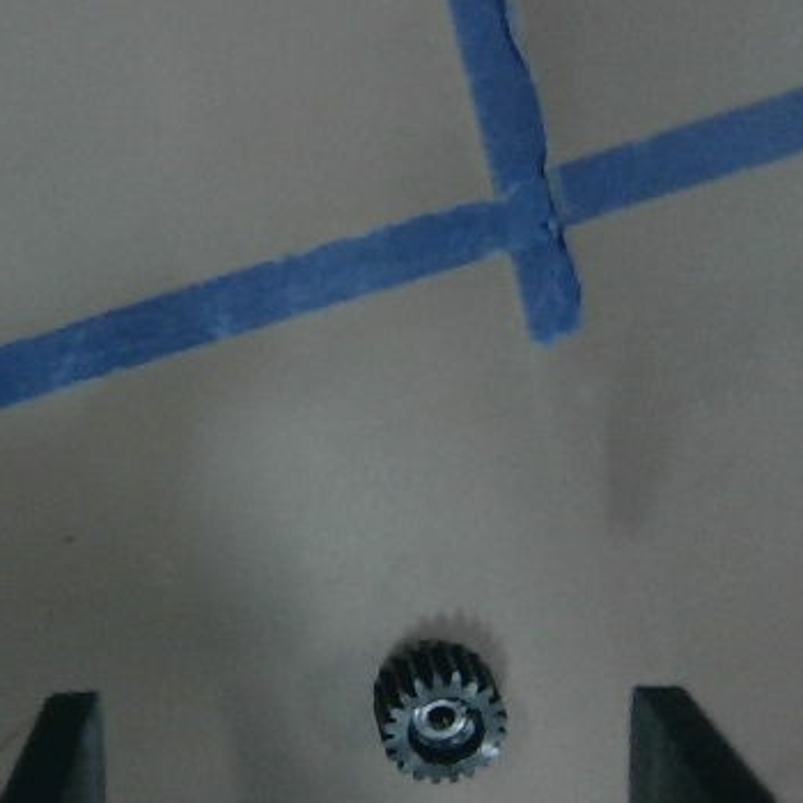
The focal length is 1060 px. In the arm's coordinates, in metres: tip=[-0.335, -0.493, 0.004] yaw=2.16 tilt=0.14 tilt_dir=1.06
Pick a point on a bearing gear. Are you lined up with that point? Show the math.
Bearing gear: pixel (439, 705)
Spot straight below the gripper: (340, 638)
Offset right in the image ~ 0.017 m
Offset up in the image ~ -0.011 m
Image right, in the arm's axes = (cos(yaw), sin(yaw)) = (cos(2.16), sin(2.16)) = (-0.556, 0.831)
Image up, in the arm's axes = (-sin(yaw), cos(yaw)) = (-0.831, -0.556)
Move = offset right * image right + offset up * image up = 0.017 * (-0.556, 0.831) + (-0.011) * (-0.831, -0.556) = (0.000, 0.020) m
New position = tip + move = (-0.335, -0.493) + (0.000, 0.020) = (-0.335, -0.473) m
Distance to move = sqrt(0.000**2 + 0.020**2) = 0.02000 m
Lined up (within 0.02 m)? 0.02000 >= 0.02, so no
